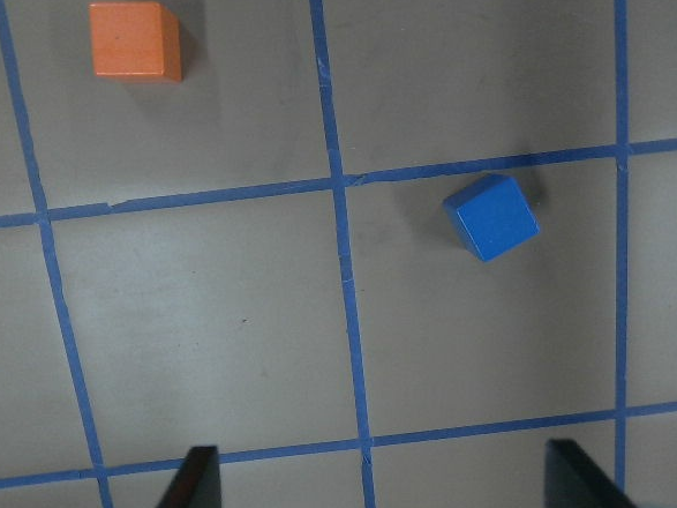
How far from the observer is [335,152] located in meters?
0.439

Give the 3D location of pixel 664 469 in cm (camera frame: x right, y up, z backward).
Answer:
(31.0, -20.4, -50.3)

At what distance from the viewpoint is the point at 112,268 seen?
453 millimetres

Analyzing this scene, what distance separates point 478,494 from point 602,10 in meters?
0.433

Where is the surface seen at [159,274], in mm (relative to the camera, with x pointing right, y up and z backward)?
(-151, -17, -455)

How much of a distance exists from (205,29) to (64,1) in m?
0.109

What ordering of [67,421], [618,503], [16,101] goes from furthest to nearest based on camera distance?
[67,421]
[16,101]
[618,503]

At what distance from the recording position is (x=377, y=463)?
49.5cm

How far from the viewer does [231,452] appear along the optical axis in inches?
19.27

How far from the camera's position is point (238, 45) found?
42.1 centimetres

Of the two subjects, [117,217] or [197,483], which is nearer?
[197,483]

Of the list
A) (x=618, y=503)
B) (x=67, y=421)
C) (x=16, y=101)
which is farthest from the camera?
(x=67, y=421)

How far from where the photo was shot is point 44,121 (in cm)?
42.8

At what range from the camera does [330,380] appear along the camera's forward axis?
478 mm

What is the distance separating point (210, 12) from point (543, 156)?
0.949 ft

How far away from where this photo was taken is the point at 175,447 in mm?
487

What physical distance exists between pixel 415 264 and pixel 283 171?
13.7 cm

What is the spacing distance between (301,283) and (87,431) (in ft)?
0.782

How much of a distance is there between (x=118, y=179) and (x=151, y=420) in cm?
21.5

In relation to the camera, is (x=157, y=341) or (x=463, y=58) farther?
(x=157, y=341)

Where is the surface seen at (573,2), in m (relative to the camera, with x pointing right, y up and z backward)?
(0.184, 0.196, -0.421)

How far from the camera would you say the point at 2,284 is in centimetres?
45.3
